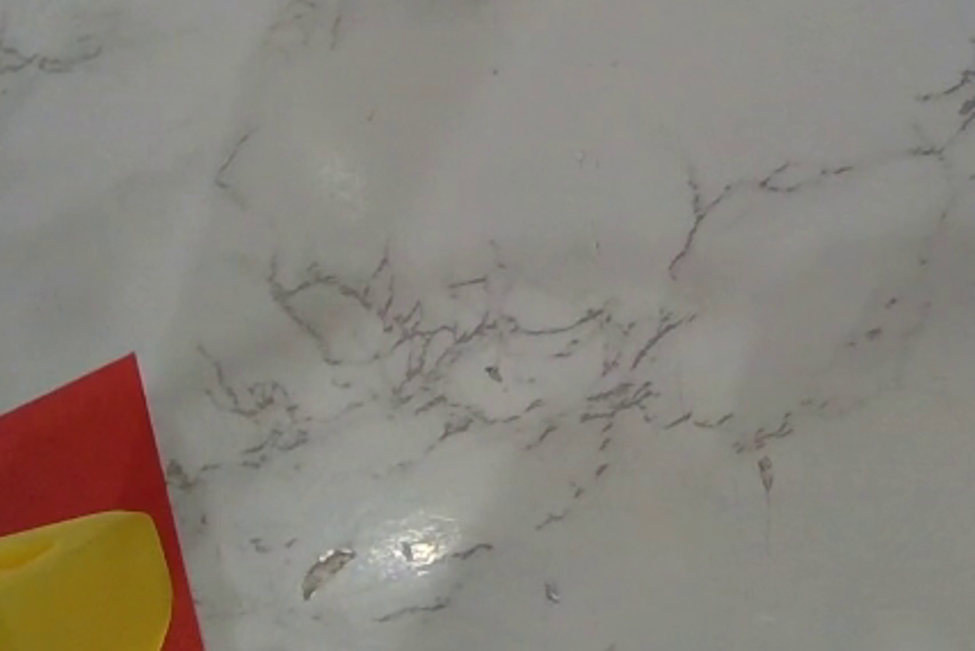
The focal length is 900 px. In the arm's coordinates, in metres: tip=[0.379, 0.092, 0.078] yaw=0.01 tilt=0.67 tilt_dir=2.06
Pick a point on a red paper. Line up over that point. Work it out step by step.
Red paper: at (33, 464)
Where the gripper would land: (741, 487)
Gap right in the image: about -0.166 m
Gap up in the image: about -0.003 m
Image right, in the arm's axes = (cos(yaw), sin(yaw)) = (cos(0.01), sin(0.01)) = (1.000, 0.010)
Image up, in the arm's axes = (-sin(yaw), cos(yaw)) = (-0.010, 1.000)
Move = gap right * image right + gap up * image up = -0.166 * (1.000, 0.010) + (-0.003) * (-0.010, 1.000) = (-0.166, -0.005) m
Goal = tip + move = (0.379, 0.092) + (-0.166, -0.005) = (0.213, 0.087) m
Length of the move = sqrt((-0.166)^2 + (-0.005)^2) = 0.166 m
Lined up to begin with (within 0.02 m)? 0.166 >= 0.02, so no
